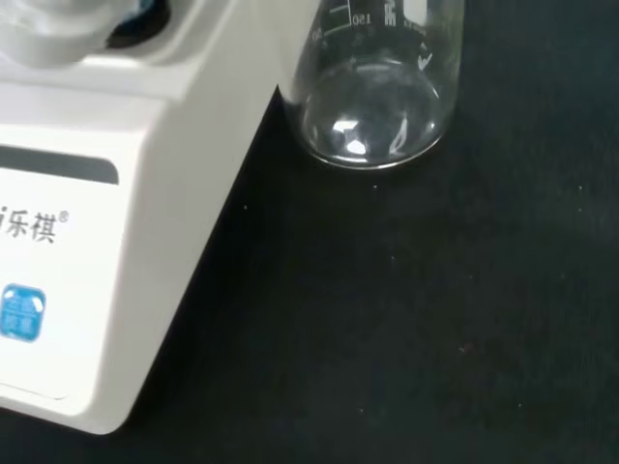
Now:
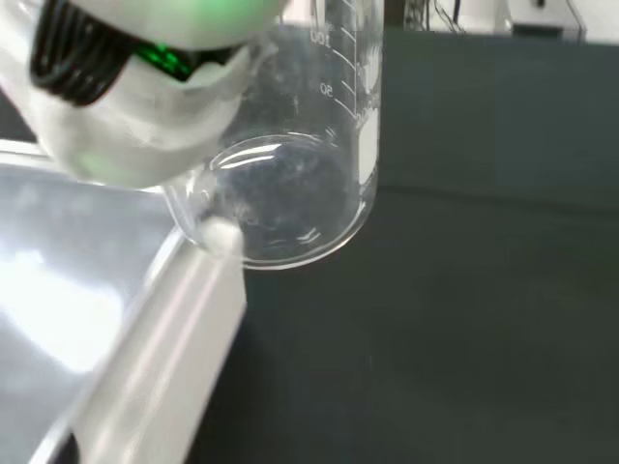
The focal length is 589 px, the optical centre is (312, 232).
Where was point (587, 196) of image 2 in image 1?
out of view
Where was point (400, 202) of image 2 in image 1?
out of view
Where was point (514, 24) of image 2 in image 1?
out of view
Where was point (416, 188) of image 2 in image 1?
out of view
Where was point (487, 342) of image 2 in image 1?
out of view
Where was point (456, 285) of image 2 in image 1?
out of view
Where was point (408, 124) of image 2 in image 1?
out of view
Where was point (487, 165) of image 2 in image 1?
out of view
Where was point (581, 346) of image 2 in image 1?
out of view
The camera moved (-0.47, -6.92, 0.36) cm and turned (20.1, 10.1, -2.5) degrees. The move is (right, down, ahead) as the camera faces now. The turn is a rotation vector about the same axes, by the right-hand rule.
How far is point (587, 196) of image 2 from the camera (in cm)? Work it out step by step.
Match in image 1: out of view, so can't triangulate
Depth by eye ≈ 39.6 cm
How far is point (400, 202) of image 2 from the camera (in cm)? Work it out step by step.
Match in image 1: out of view, so can't triangulate
Depth by eye ≈ 38.8 cm
